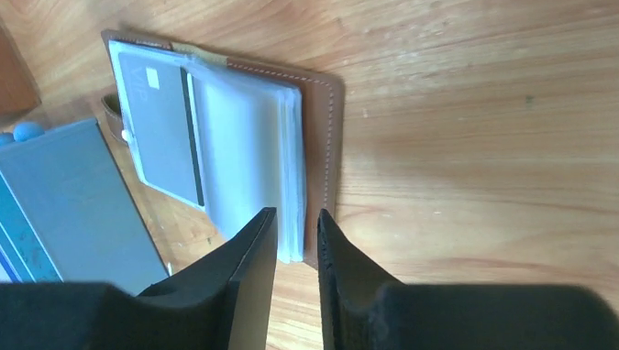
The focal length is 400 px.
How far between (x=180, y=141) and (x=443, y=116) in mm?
145

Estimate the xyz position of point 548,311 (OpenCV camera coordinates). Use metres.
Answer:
(0.020, 0.011, 0.032)

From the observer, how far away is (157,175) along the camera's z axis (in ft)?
0.819

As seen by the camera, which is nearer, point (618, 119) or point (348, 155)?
point (618, 119)

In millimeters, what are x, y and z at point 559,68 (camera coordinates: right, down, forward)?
(70, -30, 109)

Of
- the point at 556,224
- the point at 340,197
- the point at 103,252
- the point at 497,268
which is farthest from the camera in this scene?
the point at 103,252

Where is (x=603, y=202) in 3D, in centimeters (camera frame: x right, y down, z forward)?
(8.8, 0.8, 11.7)

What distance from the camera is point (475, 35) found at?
118 mm

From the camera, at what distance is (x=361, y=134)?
0.159 metres

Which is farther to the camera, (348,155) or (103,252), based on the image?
(103,252)

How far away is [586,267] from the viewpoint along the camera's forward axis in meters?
0.129

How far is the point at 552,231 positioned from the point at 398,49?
80 mm

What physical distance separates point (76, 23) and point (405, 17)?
0.748 ft

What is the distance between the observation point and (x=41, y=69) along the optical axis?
31.6 cm

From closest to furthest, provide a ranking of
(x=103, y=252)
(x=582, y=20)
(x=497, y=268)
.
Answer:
1. (x=582, y=20)
2. (x=497, y=268)
3. (x=103, y=252)

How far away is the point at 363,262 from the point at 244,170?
0.351ft

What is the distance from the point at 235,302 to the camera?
0.243ft

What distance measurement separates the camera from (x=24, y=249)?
1.071 ft

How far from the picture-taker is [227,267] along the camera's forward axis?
8.9 centimetres

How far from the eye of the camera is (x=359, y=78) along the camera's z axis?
0.487ft

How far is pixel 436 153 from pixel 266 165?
0.245ft

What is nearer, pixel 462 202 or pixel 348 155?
pixel 462 202

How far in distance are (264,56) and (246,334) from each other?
0.121 metres
